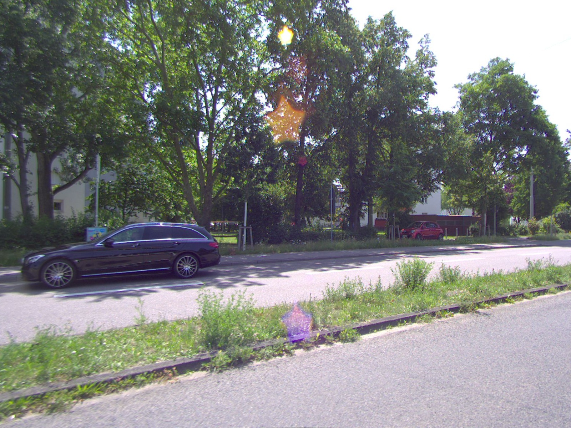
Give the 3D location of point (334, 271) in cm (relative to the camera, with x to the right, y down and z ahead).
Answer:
(139, 156, 990)

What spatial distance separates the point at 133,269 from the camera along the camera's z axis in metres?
9.19

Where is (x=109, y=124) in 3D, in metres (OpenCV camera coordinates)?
(-9.86, -4.85, 20.40)

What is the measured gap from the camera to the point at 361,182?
82.9 feet

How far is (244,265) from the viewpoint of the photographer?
455 inches

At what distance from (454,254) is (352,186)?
511 inches

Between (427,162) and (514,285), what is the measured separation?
20687 millimetres

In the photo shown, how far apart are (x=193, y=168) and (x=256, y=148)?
920 cm

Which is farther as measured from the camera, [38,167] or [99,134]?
[38,167]

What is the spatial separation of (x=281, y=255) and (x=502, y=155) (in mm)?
32010

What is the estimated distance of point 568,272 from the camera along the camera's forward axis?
27.3 feet

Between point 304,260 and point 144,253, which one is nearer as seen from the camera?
point 144,253

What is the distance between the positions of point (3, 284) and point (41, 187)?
2432 centimetres

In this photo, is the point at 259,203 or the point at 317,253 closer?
the point at 317,253

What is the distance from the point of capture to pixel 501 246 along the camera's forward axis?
61.8ft

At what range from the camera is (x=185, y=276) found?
30.9 feet

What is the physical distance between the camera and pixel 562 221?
42.3 metres

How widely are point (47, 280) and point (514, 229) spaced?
42.9 m

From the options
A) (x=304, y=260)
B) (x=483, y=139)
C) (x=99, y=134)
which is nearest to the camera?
(x=304, y=260)

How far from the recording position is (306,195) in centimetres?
2353

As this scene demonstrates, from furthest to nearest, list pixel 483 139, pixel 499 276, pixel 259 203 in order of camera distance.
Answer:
pixel 483 139, pixel 259 203, pixel 499 276

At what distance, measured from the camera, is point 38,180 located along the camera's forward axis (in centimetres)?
2898

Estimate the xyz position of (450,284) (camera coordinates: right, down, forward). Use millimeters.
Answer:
(3298, 1364, 6842)
